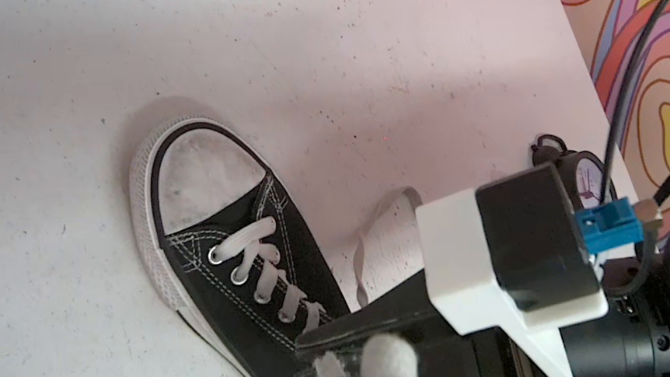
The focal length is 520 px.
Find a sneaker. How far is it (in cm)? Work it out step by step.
Position in the image: (234, 263)
Opposite edges: (192, 328), (310, 235)
Span in pixels = sqrt((310 - 192)**2 + (328 - 235)**2) = 150 px
Real span ~ 8.0 cm
Distance from the camera = focal length * real span / span in pixels = 520 * 8.0 / 150 = 27.7 cm
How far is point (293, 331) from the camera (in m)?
0.289
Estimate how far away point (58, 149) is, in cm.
27.1
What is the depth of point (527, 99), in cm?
58.9
